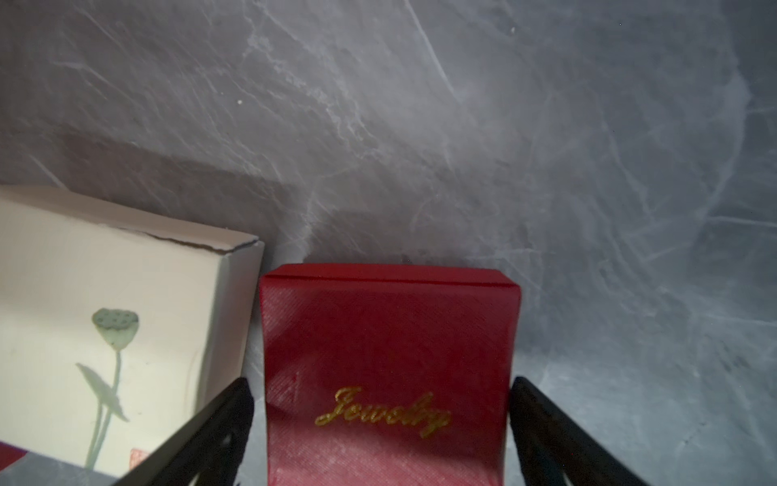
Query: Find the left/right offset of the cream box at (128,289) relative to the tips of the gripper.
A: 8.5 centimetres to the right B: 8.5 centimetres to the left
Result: B: 8.5 centimetres to the left
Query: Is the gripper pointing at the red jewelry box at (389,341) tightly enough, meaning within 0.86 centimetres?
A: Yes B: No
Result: B: No
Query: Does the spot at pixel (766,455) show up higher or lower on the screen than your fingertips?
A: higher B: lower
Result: B: lower
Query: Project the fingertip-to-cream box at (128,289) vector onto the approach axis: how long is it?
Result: 1.0 centimetres
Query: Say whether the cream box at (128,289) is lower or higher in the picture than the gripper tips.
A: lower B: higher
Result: B: higher
